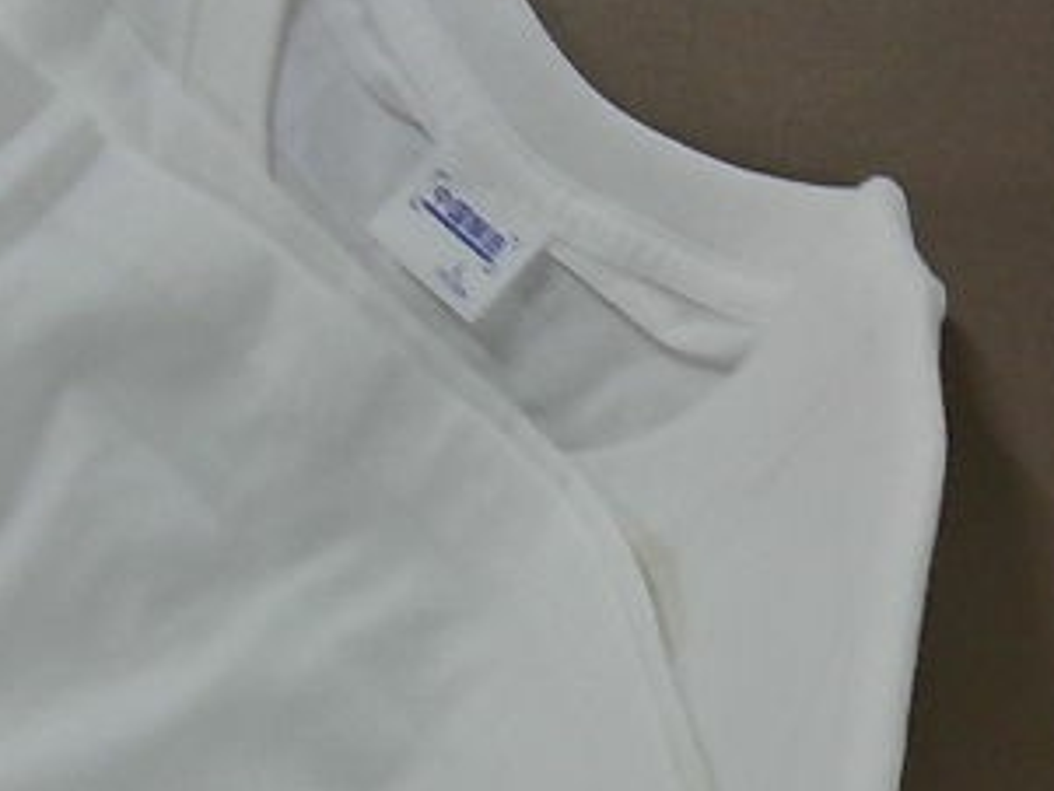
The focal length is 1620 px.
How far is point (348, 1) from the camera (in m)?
0.33
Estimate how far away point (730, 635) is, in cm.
28.2
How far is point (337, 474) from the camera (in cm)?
33.1
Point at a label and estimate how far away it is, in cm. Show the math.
Location: (446, 225)
Edges: (404, 190), (514, 282)
Apparent span = √((514 − 404)² + (282 − 190)²) = 143 px
Physical span ≈ 3.0 cm
Depth = focal length × physical span / apparent span = 1620 × 3.0 / 143 = 34.0 cm
